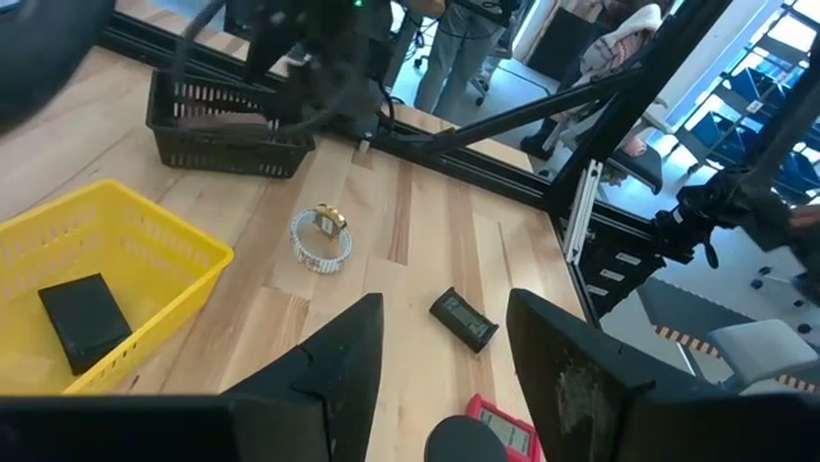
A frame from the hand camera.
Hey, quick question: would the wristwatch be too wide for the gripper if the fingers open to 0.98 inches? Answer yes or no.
yes

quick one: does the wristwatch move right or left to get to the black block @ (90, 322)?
left

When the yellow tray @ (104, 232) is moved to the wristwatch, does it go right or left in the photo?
right

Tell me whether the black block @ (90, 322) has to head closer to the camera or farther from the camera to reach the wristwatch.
farther

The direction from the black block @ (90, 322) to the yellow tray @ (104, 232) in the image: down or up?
up

